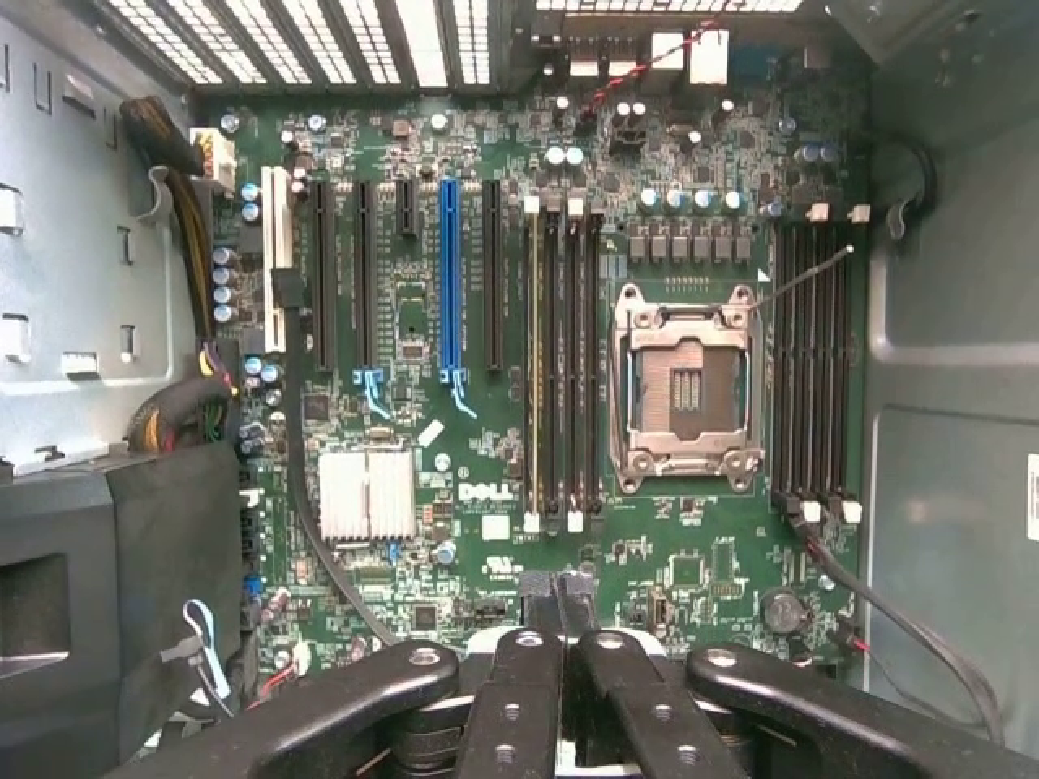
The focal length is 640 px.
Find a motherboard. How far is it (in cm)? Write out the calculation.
Pixel: (560, 377)
Edge pixels: (243, 370), (861, 364)
Size in pixels = √((861 - 243)² + (370 - 364)²) = 618 px
True size ≈ 30.5 cm
Distance from the camera = focal length · true size / size in pixels = 640 · 30.5 / 618 = 31.6 cm
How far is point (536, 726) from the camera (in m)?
0.08
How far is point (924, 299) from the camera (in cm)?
28.6
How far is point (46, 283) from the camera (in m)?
0.21
